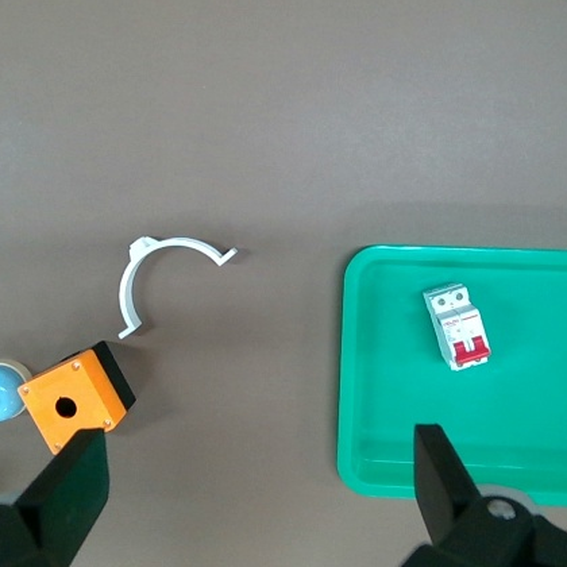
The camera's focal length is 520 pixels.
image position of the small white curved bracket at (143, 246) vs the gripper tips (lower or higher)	higher
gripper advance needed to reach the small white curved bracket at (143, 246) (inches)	14.9
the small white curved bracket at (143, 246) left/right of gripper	left
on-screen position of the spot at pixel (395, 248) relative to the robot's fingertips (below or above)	above
